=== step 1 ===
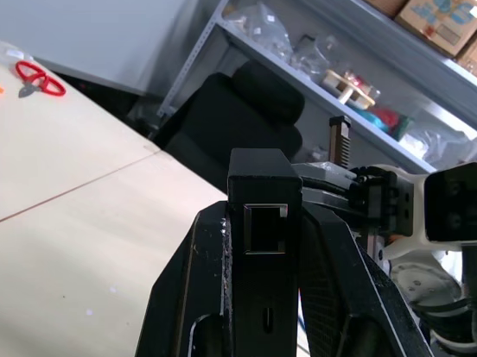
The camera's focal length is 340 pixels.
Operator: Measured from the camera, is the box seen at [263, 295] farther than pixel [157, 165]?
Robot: no
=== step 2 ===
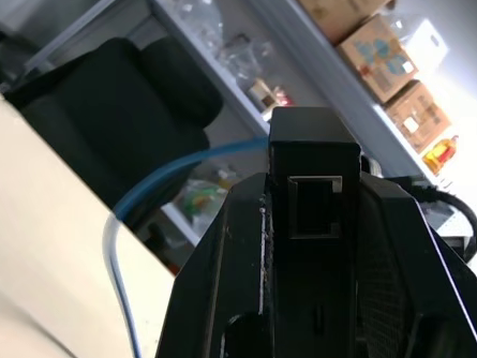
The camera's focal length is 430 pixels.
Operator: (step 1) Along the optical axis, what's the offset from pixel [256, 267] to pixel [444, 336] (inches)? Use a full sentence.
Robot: Pixel [444, 336] sits deeper in the scene than pixel [256, 267], by 8.3 in.
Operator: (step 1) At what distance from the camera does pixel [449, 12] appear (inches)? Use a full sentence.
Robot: Pixel [449, 12] is at a depth of 52.8 in.
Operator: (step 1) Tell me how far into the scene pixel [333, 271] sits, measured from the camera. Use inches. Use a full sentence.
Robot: Seen from the camera, pixel [333, 271] lies at a depth of 2.6 in.
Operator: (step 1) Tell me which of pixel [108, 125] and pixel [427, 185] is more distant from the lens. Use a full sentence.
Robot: Out of pixel [108, 125] and pixel [427, 185], the one further from the camera is pixel [108, 125].
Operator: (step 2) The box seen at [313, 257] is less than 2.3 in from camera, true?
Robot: no
